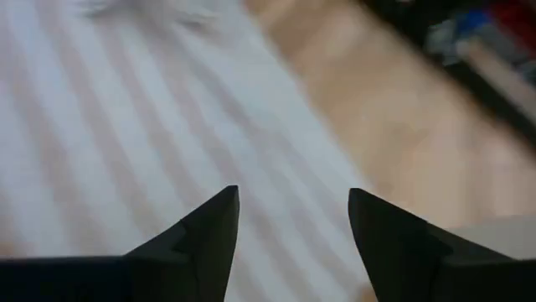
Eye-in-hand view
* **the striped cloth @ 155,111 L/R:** Left
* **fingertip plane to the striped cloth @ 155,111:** 4.5 inches
